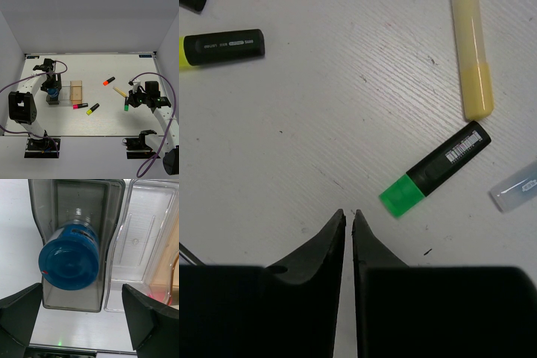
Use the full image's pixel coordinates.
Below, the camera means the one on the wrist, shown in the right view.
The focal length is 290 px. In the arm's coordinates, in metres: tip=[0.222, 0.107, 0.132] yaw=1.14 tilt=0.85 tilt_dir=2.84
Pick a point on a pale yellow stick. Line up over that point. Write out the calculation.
Pale yellow stick: pixel (473, 60)
Going straight down, the gripper lands at: (374, 195)
Error right in the picture: about 0.082 m
Error up in the picture: about 0.112 m
Picture right, in the arm's axes = (cos(yaw), sin(yaw)) = (cos(1.14), sin(1.14)) = (0.418, 0.909)
Picture up, in the arm's axes = (-sin(yaw), cos(yaw)) = (-0.909, 0.418)
Move = error right * picture right + error up * picture up = 0.082 * (0.418, 0.909) + 0.112 * (-0.909, 0.418) = (-0.068, 0.121) m
Goal = tip + move = (0.222, 0.107) + (-0.068, 0.121) = (0.154, 0.228) m
Distance to move = sqrt((-0.068)^2 + 0.121^2) = 0.139 m
Already lined up (within 0.02 m)? 0.139 >= 0.02, so no
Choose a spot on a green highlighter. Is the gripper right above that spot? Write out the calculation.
Green highlighter: pixel (435, 170)
Going straight down, the gripper lands at: (374, 195)
Error right in the picture: about 0.053 m
Error up in the picture: about 0.023 m
Picture right, in the arm's axes = (cos(yaw), sin(yaw)) = (cos(1.14), sin(1.14)) = (0.418, 0.909)
Picture up, in the arm's axes = (-sin(yaw), cos(yaw)) = (-0.909, 0.418)
Move = error right * picture right + error up * picture up = 0.053 * (0.418, 0.909) + 0.023 * (-0.909, 0.418) = (0.001, 0.058) m
Goal = tip + move = (0.222, 0.107) + (0.001, 0.058) = (0.223, 0.165) m
Distance to move = sqrt(0.001^2 + 0.058^2) = 0.058 m
Lined up (within 0.02 m)? 0.058 >= 0.02, so no
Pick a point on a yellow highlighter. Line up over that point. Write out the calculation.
Yellow highlighter: pixel (210, 48)
Going straight down, the gripper lands at: (374, 195)
Error right in the picture: about -0.152 m
Error up in the picture: about 0.136 m
Picture right, in the arm's axes = (cos(yaw), sin(yaw)) = (cos(1.14), sin(1.14)) = (0.418, 0.909)
Picture up, in the arm's axes = (-sin(yaw), cos(yaw)) = (-0.909, 0.418)
Move = error right * picture right + error up * picture up = -0.152 * (0.418, 0.909) + 0.136 * (-0.909, 0.418) = (-0.187, -0.081) m
Goal = tip + move = (0.222, 0.107) + (-0.187, -0.081) = (0.035, 0.026) m
Distance to move = sqrt((-0.187)^2 + (-0.081)^2) = 0.204 m
Already lined up (within 0.02 m)? 0.204 >= 0.02, so no
